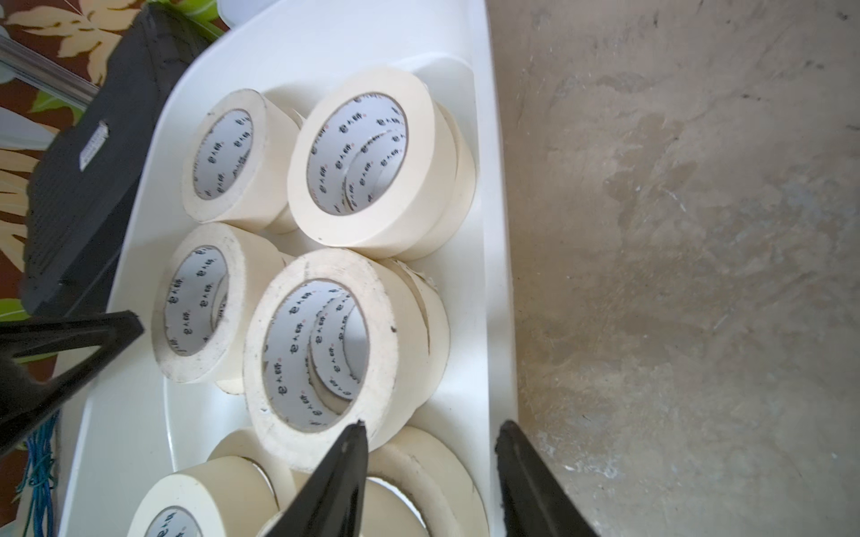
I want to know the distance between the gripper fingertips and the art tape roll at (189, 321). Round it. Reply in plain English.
Around 0.26 m to the art tape roll at (189, 321).

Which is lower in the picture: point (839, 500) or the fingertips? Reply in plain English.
Point (839, 500) is lower in the picture.

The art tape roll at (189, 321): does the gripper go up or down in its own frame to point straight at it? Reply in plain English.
To aim directly at the art tape roll at (189, 321), the end effector must shift, in its own frame, down.

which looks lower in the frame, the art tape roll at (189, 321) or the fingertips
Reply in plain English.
The fingertips are lower in the frame.

